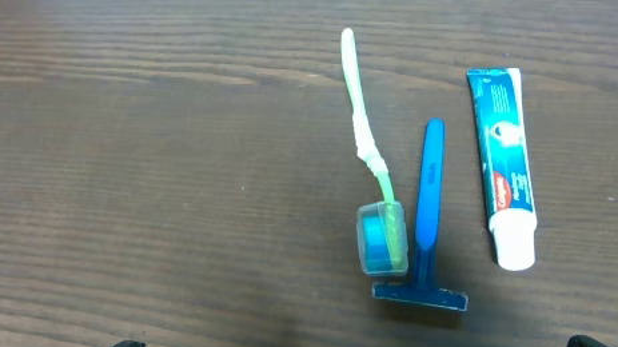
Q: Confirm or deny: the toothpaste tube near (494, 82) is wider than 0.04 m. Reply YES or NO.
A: NO.
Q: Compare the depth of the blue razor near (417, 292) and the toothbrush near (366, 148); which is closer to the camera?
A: The blue razor.
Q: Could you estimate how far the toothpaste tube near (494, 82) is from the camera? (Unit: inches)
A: 10.1 in.
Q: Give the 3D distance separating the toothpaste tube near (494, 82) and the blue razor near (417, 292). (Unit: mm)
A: 141 mm.
